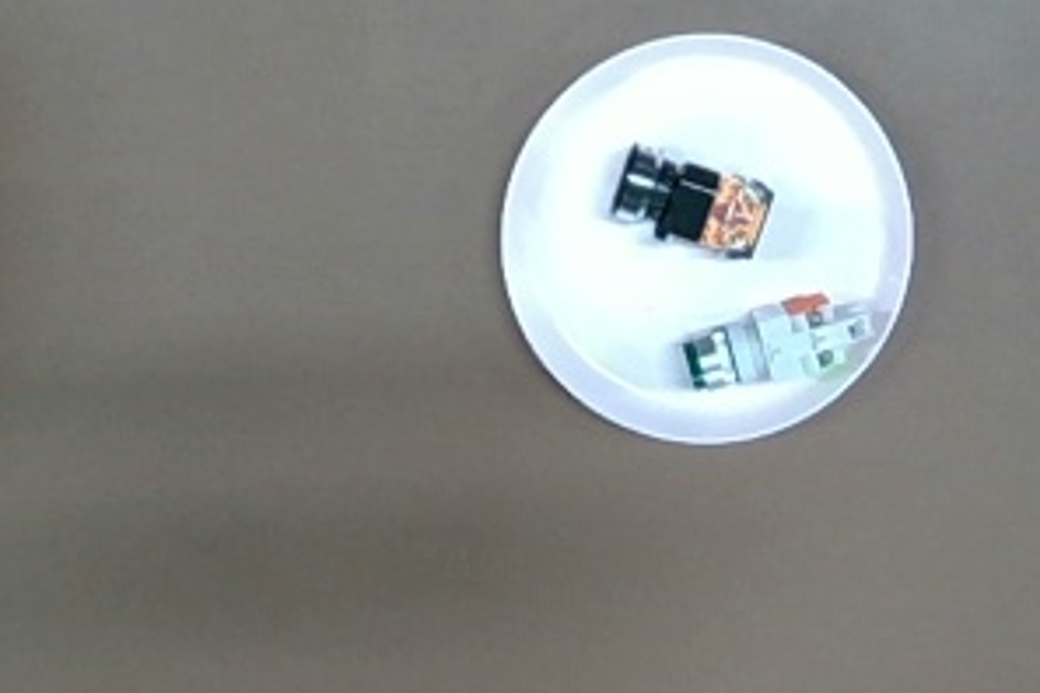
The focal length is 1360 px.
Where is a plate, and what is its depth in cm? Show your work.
Position in the image: (604, 292)
Edges: (502, 239), (912, 239)
Size in pixels = 912 - 502 = 410 px
Real size ≈ 18.6 cm
Depth = focal length × real size / size in pixels = 1360 × 18.6 / 410 = 61.7 cm
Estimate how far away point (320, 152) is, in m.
0.626
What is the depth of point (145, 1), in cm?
62.0
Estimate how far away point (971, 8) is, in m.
0.612
